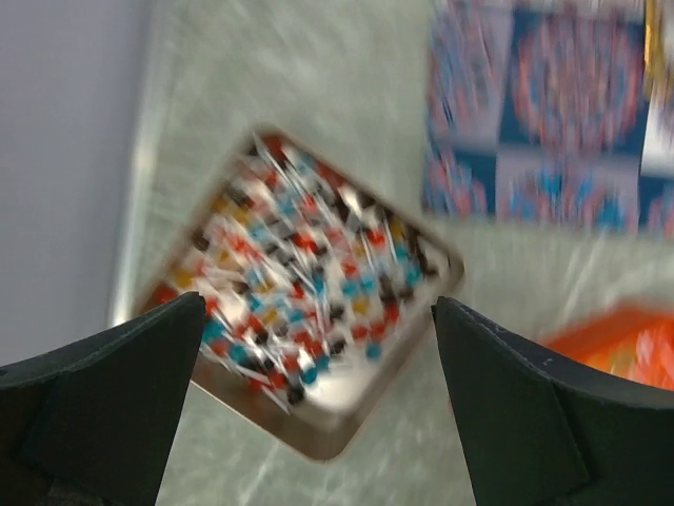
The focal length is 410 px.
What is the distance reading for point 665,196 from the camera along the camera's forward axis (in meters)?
0.325

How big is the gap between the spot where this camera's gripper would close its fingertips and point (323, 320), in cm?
18.5

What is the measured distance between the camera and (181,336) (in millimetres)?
128

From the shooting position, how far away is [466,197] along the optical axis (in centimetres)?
33.1

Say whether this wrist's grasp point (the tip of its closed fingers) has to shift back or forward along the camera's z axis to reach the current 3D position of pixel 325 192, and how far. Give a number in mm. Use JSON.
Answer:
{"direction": "forward", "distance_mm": 179}

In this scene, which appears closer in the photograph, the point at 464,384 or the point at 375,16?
the point at 464,384

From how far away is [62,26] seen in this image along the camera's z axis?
0.310m

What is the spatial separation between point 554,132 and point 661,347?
19.3 centimetres

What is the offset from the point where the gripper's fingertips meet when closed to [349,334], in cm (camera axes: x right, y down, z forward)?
(1.7, 4.6, 18.3)

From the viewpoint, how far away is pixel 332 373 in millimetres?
335

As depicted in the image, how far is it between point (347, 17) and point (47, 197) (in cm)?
27.6

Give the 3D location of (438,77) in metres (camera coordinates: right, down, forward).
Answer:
(0.082, -0.142, 0.328)

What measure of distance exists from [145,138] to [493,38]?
293 mm

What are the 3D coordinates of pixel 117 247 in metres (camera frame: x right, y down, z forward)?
(-0.183, -0.007, 0.344)

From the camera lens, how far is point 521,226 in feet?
1.092

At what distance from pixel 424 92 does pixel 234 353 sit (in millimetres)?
260

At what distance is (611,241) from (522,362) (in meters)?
0.308

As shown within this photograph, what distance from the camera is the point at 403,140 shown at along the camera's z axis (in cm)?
33.1

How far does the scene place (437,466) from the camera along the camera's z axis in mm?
344

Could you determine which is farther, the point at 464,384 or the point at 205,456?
the point at 205,456

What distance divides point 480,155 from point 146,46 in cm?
28.5

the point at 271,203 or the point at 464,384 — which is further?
the point at 271,203

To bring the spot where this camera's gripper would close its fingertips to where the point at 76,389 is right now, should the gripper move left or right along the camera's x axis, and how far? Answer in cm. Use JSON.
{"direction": "left", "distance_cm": 4.3}

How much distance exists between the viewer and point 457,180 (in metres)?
0.330

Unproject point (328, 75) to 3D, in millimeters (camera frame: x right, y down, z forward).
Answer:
(-6, -145, 330)
